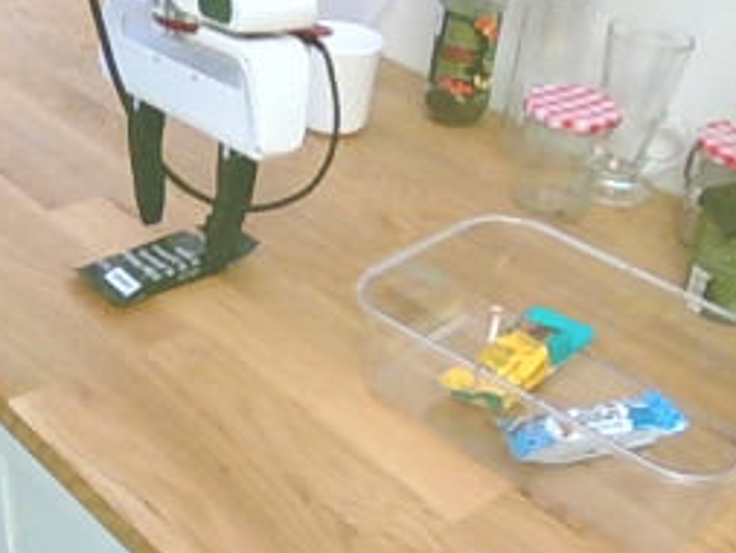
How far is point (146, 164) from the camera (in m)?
0.846
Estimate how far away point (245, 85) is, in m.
0.722
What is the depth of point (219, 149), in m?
0.773
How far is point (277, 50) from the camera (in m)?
0.712
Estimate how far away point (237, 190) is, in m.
0.786
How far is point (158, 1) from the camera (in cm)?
72.9
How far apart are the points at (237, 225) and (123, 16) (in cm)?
17.0
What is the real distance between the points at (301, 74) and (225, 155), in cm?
8.1
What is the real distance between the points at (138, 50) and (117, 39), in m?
0.027
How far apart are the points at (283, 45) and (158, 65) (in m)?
0.116
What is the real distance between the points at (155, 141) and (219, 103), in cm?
11.0
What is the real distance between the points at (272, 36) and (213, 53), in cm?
4.8
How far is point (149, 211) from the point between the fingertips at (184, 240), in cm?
4.1
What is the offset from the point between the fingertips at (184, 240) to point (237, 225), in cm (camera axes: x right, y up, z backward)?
4.3, 0.4, 4.4
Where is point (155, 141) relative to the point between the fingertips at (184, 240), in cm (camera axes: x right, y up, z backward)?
-2.0, 7.2, 1.1
